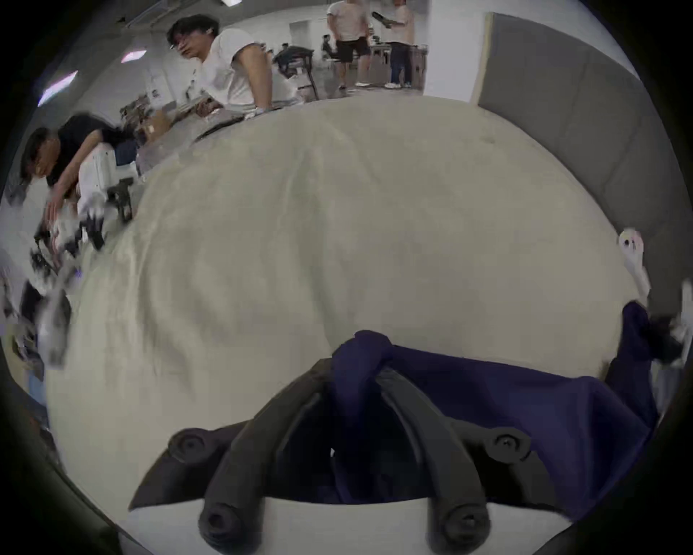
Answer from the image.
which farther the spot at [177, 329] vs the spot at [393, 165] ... The spot at [393, 165].
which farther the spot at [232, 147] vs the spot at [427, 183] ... The spot at [232, 147].
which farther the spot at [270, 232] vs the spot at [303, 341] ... The spot at [270, 232].
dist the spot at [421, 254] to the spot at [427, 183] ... 4.0 inches.
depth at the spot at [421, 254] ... 6.3 inches.
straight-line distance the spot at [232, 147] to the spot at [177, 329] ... 13.5 inches.
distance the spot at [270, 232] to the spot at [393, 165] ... 6.5 inches.
